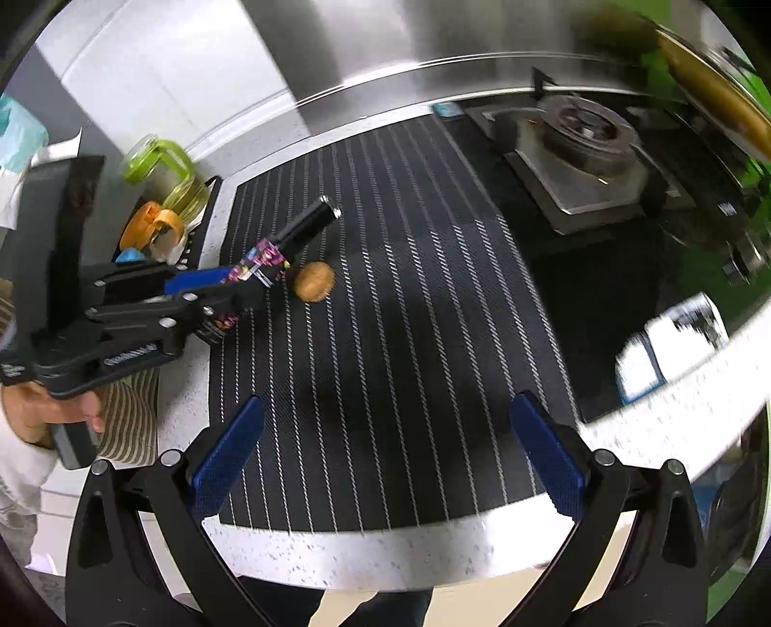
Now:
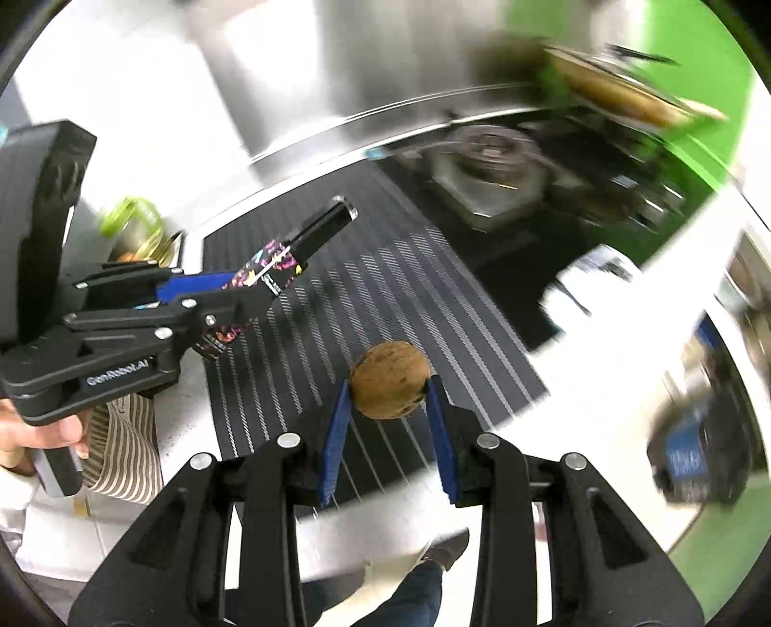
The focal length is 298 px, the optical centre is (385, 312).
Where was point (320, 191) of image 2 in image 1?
[371, 147]
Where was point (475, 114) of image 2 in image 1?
[570, 84]
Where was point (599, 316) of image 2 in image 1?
[675, 391]
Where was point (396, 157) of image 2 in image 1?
[470, 118]
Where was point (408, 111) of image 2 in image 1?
[491, 65]
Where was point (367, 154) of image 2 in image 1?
[435, 108]
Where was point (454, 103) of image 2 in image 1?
[546, 66]
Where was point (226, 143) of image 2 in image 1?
[269, 83]
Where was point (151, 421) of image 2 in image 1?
[154, 382]
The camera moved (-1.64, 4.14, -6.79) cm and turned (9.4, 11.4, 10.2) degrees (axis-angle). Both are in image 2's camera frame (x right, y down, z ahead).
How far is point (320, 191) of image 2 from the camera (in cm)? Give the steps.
In image 1: (371, 147)
Lens distortion: too large to triangulate
Depth ≈ 41.5 cm
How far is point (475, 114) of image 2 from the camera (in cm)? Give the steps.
In image 1: (570, 84)
Lens distortion: too large to triangulate
Depth ≈ 48.5 cm
